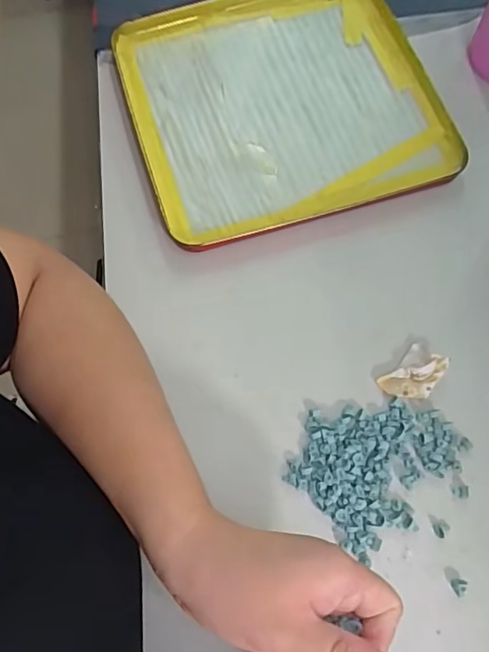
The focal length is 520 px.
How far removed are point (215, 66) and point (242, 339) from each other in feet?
0.824

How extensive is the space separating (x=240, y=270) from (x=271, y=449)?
140 mm

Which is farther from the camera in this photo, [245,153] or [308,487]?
[245,153]

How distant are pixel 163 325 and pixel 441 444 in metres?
0.211

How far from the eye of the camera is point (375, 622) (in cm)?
23.6

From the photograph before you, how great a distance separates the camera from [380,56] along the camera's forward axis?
481 mm

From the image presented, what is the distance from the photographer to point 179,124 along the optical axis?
1.484 ft

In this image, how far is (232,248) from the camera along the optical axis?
40.7cm

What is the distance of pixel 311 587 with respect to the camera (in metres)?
0.225

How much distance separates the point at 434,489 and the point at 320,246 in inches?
7.61

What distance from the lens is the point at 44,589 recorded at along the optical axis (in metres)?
0.216

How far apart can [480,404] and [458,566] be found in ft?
0.350

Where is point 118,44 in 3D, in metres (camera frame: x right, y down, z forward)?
(-0.112, -0.249, 0.484)

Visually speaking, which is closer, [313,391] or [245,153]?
[313,391]

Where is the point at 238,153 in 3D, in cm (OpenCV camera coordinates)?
(-0.6, -13.9, 43.9)

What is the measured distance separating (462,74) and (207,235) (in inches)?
11.51

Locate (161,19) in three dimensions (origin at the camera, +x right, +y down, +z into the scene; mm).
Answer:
(-77, -276, 498)

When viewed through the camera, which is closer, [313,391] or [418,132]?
[313,391]

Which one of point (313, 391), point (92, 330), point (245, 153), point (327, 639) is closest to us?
point (327, 639)

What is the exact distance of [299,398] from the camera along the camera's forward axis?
359mm

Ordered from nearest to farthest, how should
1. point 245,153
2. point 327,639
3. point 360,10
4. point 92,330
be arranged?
point 327,639
point 92,330
point 245,153
point 360,10

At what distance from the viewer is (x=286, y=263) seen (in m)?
0.404

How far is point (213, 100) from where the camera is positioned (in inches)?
18.31
